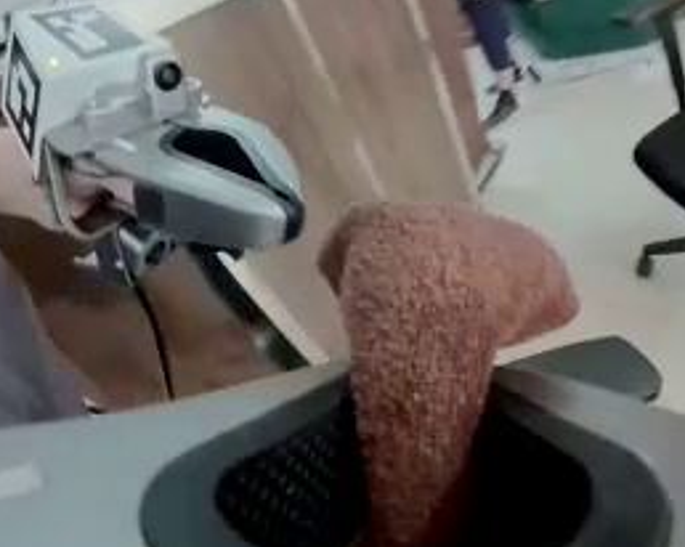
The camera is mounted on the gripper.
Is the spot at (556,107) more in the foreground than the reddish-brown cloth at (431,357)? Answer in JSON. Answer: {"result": false}
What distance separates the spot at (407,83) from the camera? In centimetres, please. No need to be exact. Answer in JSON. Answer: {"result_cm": 90}
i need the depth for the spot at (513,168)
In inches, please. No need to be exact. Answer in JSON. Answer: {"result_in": 61}
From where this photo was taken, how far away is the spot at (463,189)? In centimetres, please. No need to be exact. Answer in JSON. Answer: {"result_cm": 120}
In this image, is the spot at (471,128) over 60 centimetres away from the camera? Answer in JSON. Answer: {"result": true}
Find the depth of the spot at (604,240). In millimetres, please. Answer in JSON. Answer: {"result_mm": 1102}
